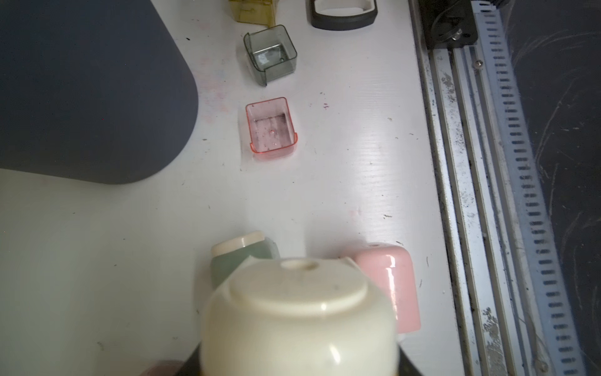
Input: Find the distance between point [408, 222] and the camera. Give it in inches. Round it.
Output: approximately 10 inches
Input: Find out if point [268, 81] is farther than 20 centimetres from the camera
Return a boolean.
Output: true
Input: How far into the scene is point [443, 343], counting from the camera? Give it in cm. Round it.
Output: approximately 24 centimetres
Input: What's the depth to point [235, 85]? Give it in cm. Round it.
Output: approximately 28 centimetres
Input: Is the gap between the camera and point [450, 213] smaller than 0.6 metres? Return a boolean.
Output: true
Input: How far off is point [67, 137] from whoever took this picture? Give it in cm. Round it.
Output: approximately 15 centimetres
